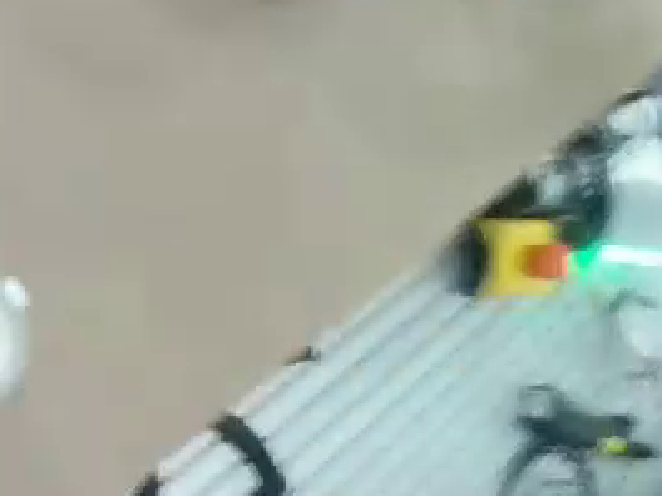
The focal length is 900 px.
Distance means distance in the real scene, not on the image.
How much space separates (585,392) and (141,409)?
64.1cm

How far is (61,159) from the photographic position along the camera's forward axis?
0.546m

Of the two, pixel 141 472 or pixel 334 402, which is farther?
pixel 334 402

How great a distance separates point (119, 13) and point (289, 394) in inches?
15.24

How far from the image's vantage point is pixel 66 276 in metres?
0.549

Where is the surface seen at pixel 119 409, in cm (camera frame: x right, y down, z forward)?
(-13.9, 10.2, 56.9)

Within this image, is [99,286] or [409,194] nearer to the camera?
[99,286]

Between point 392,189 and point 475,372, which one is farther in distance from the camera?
point 475,372

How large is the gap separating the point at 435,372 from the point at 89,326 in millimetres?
447

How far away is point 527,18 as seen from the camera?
0.787 meters

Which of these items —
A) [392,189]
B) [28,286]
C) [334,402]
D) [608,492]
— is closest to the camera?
[28,286]

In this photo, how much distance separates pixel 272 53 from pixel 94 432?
0.285m

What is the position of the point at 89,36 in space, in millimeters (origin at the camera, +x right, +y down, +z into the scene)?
(-156, -133, 554)

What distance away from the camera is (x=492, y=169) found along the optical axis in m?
0.765

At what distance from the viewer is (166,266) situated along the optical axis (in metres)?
0.590

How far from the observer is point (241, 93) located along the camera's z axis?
621 mm

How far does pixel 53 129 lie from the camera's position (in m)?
0.542

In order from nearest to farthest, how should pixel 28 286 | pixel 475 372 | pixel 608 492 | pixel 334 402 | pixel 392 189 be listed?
pixel 28 286, pixel 392 189, pixel 334 402, pixel 475 372, pixel 608 492

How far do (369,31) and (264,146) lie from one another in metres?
0.132

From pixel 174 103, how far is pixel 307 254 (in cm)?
14.7

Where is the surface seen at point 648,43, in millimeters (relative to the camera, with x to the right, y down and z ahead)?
(329, -220, 899)

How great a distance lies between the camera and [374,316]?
34.20 inches

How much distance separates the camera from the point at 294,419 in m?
0.813
